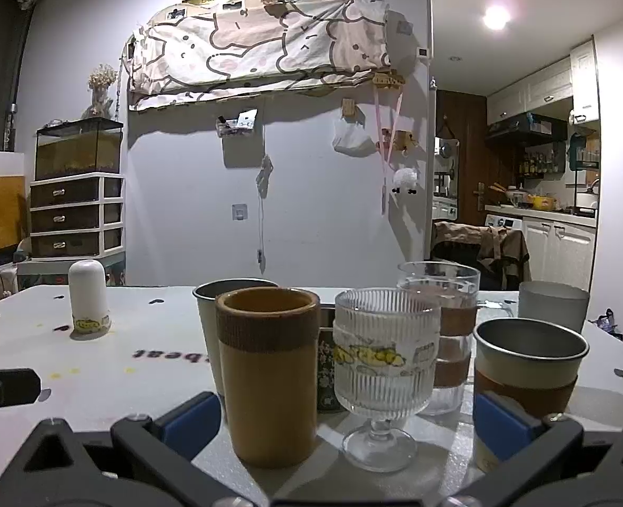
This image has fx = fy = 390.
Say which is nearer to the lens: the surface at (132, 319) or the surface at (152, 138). the surface at (132, 319)
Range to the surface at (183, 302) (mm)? approximately 694 millimeters
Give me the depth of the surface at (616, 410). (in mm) approximately 283 millimeters
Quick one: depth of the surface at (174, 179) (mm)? approximately 1384 millimeters
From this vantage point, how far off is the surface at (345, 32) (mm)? approximately 1242 millimeters
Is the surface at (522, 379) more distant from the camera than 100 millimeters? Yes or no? yes
